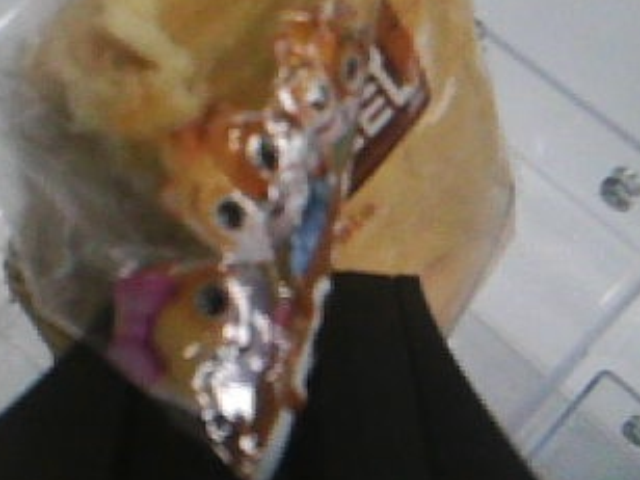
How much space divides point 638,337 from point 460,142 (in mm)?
188

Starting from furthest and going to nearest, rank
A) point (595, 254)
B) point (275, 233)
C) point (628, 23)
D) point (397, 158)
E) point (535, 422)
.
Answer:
point (628, 23), point (595, 254), point (535, 422), point (397, 158), point (275, 233)

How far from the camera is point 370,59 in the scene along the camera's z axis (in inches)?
4.76

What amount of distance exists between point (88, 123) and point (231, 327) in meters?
0.02

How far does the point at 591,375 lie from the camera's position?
31.5 centimetres

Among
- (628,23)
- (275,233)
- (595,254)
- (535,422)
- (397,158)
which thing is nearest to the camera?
(275,233)

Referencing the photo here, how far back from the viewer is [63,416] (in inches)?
3.39

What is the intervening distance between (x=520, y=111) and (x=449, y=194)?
20.7cm

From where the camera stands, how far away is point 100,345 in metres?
0.09

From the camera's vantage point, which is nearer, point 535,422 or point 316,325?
point 316,325

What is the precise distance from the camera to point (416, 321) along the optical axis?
0.11 m

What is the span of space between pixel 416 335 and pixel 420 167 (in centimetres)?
4.6

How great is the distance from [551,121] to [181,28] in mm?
269

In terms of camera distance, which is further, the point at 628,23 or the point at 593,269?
the point at 628,23

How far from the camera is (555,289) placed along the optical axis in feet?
1.07

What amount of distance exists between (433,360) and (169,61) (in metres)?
0.04

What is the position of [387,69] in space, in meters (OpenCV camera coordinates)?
(0.009, -0.022, 0.131)

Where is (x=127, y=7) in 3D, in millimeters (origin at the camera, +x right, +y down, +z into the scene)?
(-20, -24, 102)

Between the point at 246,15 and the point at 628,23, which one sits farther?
the point at 628,23

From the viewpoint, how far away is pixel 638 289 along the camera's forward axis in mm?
327

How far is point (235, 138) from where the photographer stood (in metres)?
0.09

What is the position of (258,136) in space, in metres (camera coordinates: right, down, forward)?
(-0.006, -0.009, 0.092)

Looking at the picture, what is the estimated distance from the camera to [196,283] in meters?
0.09
